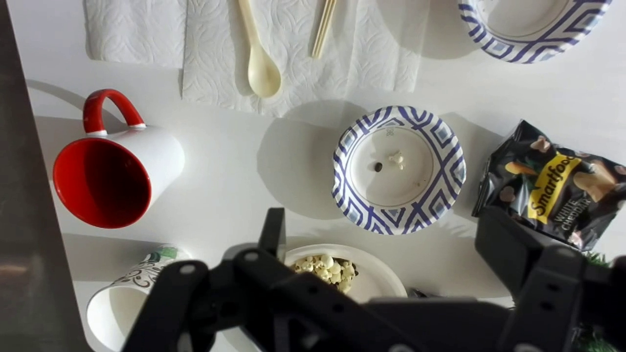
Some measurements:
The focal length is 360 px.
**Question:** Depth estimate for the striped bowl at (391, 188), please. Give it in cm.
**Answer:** approximately 43.9 cm

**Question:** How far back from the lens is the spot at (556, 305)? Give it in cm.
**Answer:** approximately 8.5 cm

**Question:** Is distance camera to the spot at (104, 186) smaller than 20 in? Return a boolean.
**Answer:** true

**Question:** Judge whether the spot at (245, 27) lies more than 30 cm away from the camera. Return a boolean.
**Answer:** true

